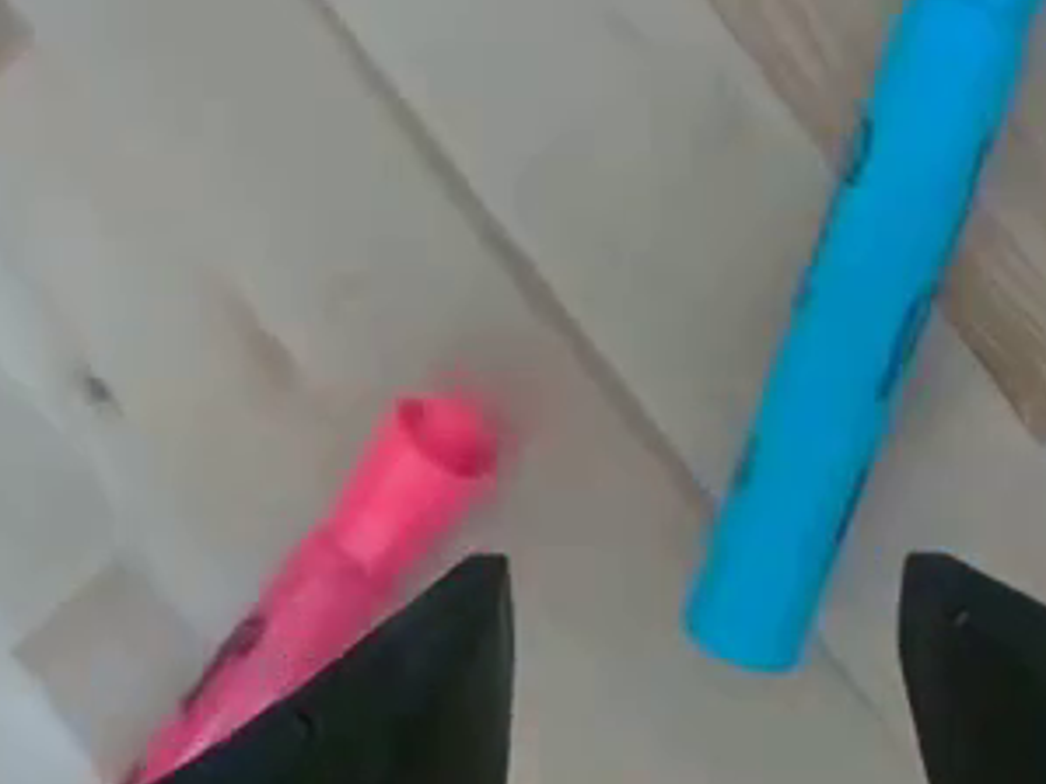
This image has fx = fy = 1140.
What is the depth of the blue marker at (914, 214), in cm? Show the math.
True span ≈ 1.7 cm
Edges: (837, 185), (961, 232)
Apparent span = √((961 - 837)² + (232 - 185)²) = 133 px
Distance = focal length × true span / apparent span = 1140 × 1.7 / 133 = 14.6 cm
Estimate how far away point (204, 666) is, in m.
0.20
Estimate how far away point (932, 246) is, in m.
0.14
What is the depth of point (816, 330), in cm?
15.0
